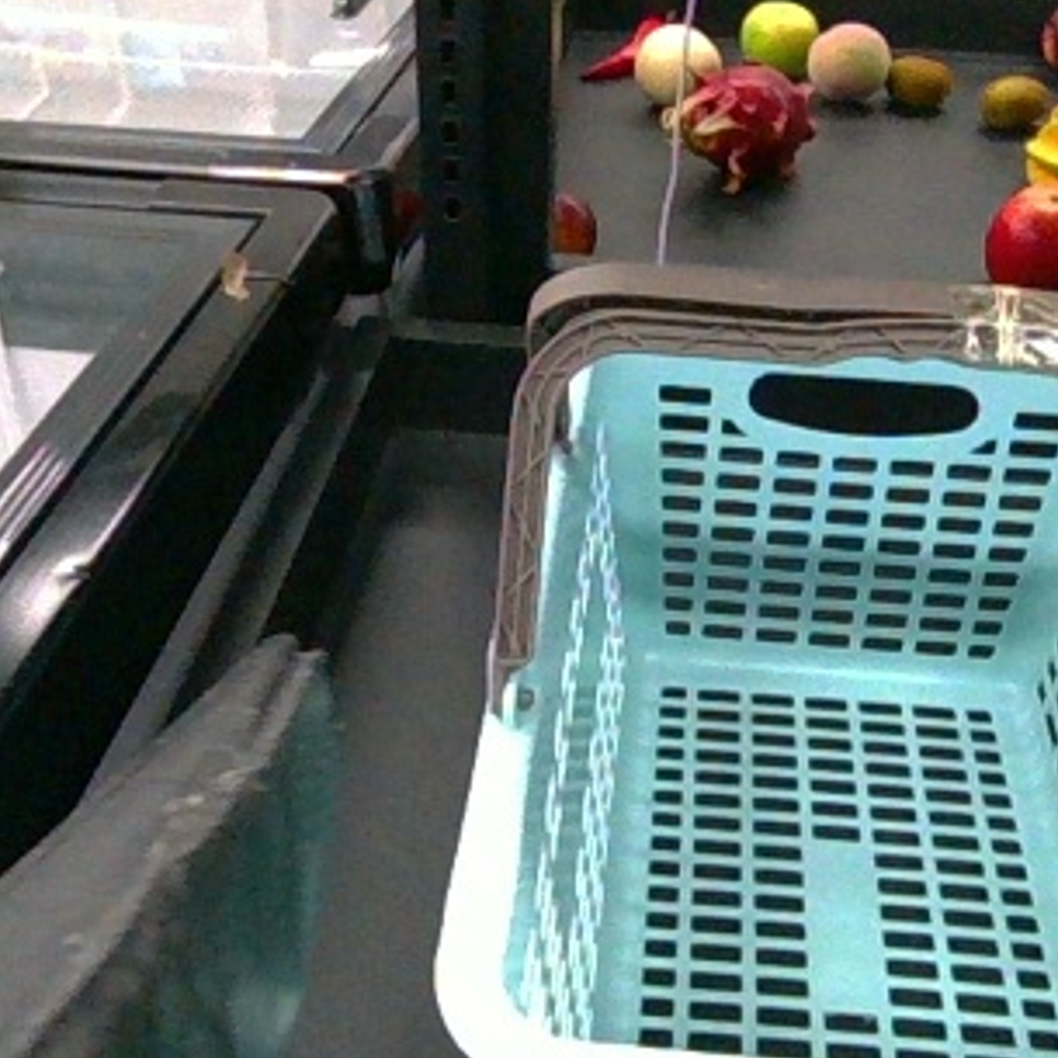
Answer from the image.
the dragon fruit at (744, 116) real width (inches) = 4.1
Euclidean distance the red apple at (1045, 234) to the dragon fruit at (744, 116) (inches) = 11.2
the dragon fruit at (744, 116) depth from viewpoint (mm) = 1207
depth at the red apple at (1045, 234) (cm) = 107.4
